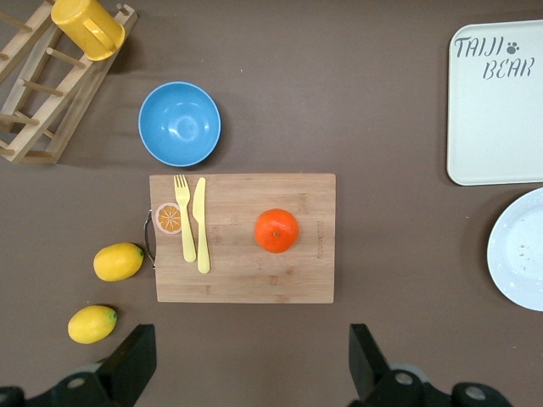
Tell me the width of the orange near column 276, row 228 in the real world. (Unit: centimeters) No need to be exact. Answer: 7 cm.
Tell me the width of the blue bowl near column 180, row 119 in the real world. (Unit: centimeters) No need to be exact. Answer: 13 cm.
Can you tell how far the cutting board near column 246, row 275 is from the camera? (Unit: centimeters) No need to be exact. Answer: 60 cm.
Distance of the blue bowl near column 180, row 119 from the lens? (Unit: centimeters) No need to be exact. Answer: 57 cm.
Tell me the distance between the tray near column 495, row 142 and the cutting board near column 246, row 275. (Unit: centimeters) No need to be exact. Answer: 50 cm.
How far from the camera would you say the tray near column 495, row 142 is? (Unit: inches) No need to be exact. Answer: 22 in.
